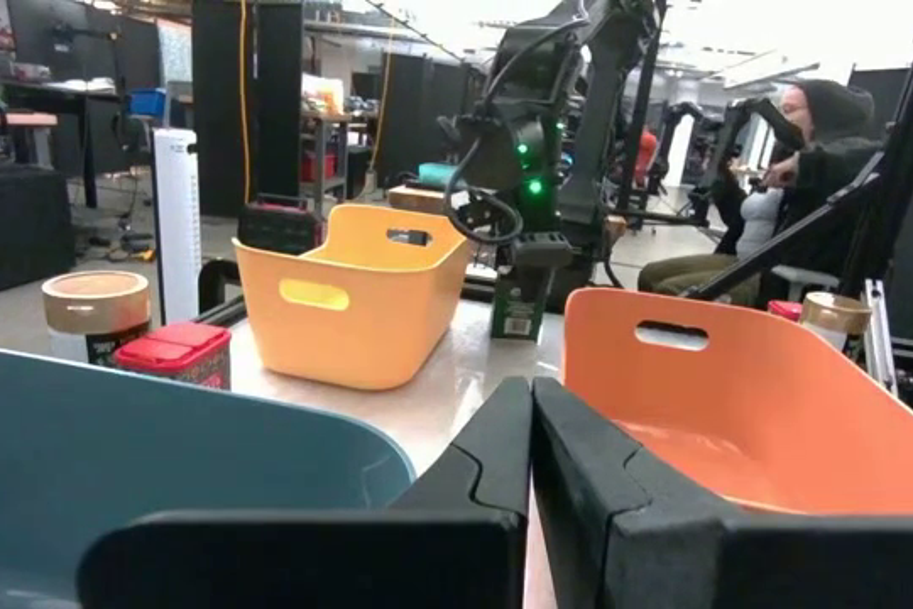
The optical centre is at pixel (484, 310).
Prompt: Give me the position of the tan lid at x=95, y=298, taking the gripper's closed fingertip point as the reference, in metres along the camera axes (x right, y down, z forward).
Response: (-0.254, -0.026, 0.231)

